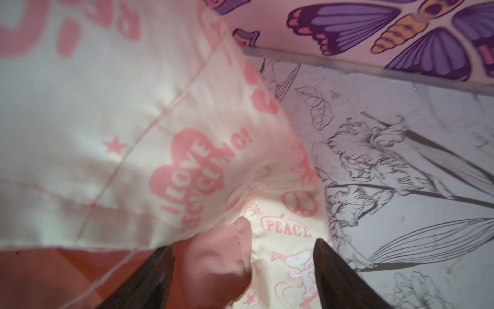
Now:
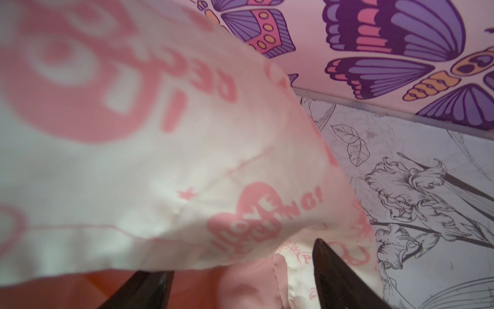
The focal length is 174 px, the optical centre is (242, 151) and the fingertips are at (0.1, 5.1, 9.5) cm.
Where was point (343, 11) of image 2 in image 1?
out of view
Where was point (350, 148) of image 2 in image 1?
[313, 111]
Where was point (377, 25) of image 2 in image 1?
out of view
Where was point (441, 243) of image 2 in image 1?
[395, 198]
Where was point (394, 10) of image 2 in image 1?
out of view
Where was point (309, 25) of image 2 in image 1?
out of view
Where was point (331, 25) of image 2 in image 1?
out of view
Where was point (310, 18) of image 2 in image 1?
out of view
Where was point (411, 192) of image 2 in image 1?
[371, 152]
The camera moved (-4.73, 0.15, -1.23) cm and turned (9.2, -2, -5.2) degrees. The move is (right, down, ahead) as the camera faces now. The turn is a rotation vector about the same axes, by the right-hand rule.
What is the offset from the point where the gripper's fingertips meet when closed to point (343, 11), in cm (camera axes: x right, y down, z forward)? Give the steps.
Match in image 1: out of view, so can't triangulate
Estimated depth ~ 20.4 cm
Right of the camera ~ 11.8 cm
Down from the camera ~ -15.4 cm
Offset = (right, down, depth) - fingertips = (11.8, -15.4, 20.4) - (0.1, 5.1, 9.5) = (11.7, -20.5, 10.9) cm
Between the fingers? no
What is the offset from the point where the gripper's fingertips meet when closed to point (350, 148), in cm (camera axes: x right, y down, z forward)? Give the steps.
Match in image 1: (313, 111)
Lens distortion: small
With the camera's turn undone = (313, 111) rotated by (-9.2, 2, 5.2) degrees = (321, 146)
Parallax in x = 321 - 350 = -29 px
Pixels from centre = 321 - 242 = 79 px
Depth = (focal length * move right - pixels from centre * move ahead) / parallax = (174 * (-4.73) - 79 * (-1.23)) / (-29) = (-823.02 - (-97.17)) / (-29) = -725.85 / (-29) = 25.0 cm
Right of the camera = (x - centre x) * depth / focal length = (350 - 242) * 25.0 / 174 = 15.5 cm
Down from the camera = (y - centre y) * depth / focal length = (148 - 151) * 25.0 / 174 = -0.4 cm
Offset = (right, down, depth) - fingertips = (15.5, -0.4, 25.0) - (0.1, 5.1, 9.5) = (15.4, -5.5, 15.5) cm
Between the fingers? no
